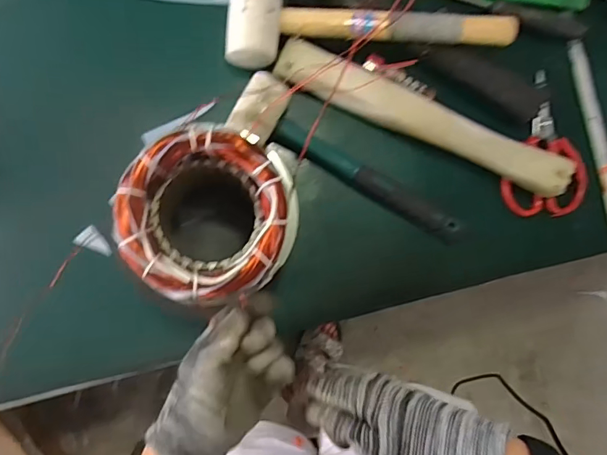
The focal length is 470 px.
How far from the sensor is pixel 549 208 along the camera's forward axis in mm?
558

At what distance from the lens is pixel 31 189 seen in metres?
0.52

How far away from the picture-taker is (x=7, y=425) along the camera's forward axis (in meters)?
0.80

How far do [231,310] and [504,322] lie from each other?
1.14m

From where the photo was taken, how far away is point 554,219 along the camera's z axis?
564 millimetres

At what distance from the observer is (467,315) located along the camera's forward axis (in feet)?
4.30

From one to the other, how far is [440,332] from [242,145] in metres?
1.05

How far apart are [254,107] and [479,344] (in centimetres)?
106.9

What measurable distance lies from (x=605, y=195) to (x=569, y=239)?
69mm

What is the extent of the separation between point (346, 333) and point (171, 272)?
0.95 metres

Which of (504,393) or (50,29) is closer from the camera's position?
(50,29)

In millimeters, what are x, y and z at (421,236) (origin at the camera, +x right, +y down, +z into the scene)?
(129, 11, 535)

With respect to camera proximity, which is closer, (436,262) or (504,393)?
(436,262)

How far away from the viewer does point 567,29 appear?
567mm

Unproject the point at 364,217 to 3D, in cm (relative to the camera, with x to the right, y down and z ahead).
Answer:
(6.9, -1.0, 54.8)

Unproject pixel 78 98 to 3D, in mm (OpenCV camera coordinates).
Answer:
(-262, -149, 537)

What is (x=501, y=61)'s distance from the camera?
1.800ft

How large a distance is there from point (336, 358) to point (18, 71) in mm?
915

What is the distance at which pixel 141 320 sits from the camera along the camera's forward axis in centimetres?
55.1

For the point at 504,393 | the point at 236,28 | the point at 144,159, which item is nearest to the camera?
the point at 144,159

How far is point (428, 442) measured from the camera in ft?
1.06

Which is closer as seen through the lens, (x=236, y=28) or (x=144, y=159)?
(x=144, y=159)

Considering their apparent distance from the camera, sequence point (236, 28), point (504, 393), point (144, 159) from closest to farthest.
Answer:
point (144, 159) < point (236, 28) < point (504, 393)
